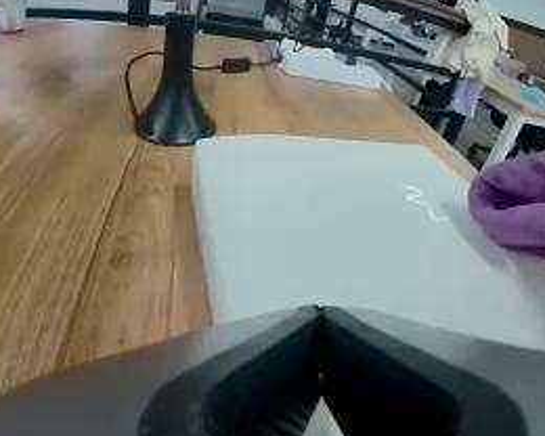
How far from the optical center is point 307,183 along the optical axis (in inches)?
8.65

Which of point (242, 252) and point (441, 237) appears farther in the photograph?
point (441, 237)

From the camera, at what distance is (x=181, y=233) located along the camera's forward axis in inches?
9.93

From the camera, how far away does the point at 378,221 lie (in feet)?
0.654

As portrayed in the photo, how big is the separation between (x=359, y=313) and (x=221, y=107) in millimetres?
388

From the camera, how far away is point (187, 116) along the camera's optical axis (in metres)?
0.341

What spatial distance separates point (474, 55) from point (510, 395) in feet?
4.143

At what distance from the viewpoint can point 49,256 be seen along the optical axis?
0.687ft

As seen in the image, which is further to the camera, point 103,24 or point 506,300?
point 103,24

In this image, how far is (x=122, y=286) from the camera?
209 millimetres

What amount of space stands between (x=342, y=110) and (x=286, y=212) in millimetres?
371

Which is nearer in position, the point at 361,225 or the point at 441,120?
the point at 361,225

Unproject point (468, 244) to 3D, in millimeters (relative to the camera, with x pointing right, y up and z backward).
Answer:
(130, -22, -190)

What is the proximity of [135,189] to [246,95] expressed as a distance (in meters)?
0.274

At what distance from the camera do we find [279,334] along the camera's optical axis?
95 mm

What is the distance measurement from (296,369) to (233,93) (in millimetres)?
454

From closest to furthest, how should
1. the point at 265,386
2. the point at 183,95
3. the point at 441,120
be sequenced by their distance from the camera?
the point at 265,386 < the point at 183,95 < the point at 441,120

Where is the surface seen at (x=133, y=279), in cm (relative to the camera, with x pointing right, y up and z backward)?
(-9.4, -4.4, -21.4)

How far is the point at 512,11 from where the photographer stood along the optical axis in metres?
3.461

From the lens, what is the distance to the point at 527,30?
337.4 centimetres

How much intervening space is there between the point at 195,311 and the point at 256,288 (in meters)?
0.073

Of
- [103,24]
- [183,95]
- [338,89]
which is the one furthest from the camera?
[103,24]

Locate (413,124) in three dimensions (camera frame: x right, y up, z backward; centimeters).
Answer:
(25.7, 16.4, -51.8)
